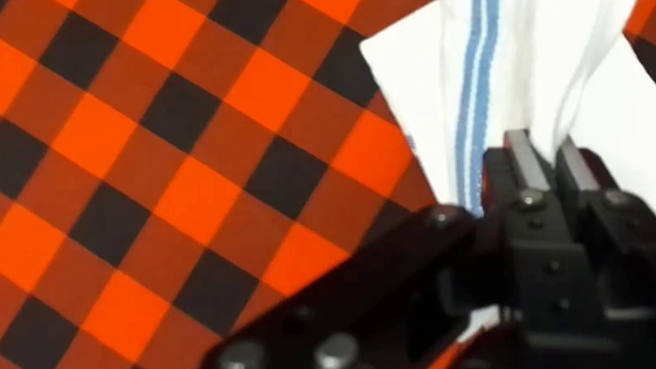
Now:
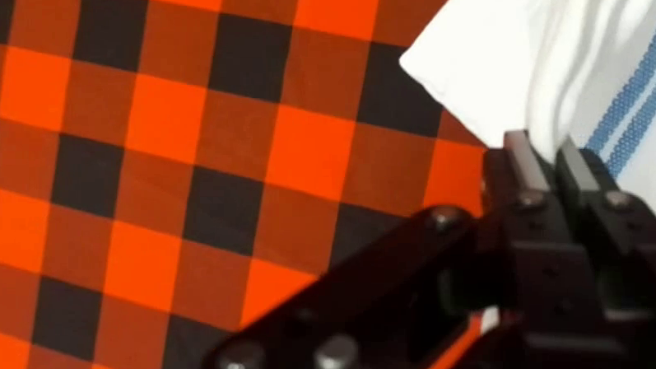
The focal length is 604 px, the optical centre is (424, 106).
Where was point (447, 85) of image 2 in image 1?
[391, 76]
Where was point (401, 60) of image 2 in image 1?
[364, 47]
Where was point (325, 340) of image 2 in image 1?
on the gripper
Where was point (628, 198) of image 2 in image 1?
on the gripper
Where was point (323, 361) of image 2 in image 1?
on the gripper
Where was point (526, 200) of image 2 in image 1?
on the gripper
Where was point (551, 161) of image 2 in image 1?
on the gripper
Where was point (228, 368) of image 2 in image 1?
on the gripper
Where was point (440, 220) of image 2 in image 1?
on the gripper
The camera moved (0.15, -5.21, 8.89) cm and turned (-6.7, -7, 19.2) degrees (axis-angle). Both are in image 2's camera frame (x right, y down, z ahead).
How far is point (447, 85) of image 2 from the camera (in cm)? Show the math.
Same point in image 1: (391, 76)
Lens distortion: small
Corrected for the turn = (391, 76) rotated by (6.7, 7, -19.2) degrees = (444, 6)
Shift in y = 6 - 85 = -79 px
Pixels from centre = 6 - 106 = -100 px
Depth = (focal length * move down - pixels from centre * move ahead) / shift = (604 * (-5.21) - (-100) * 8.89) / (-79) = (-3146.84 - (-889)) / (-79) = -2257.84 / (-79) = 28.6 cm
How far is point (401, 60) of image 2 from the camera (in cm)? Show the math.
Same point in image 1: (364, 47)
Lens distortion: small
Corrected for the turn = (364, 47) rotated by (6.7, 7, -19.2) degrees = (408, -12)
Shift in y = -12 - 60 = -72 px
Pixels from centre = -12 - 106 = -118 px
Depth = (focal length * move down - pixels from centre * move ahead) / shift = (604 * (-5.21) - (-118) * 8.89) / (-72) = (-3146.84 - (-1049.02)) / (-72) = -2097.82 / (-72) = 29.1 cm
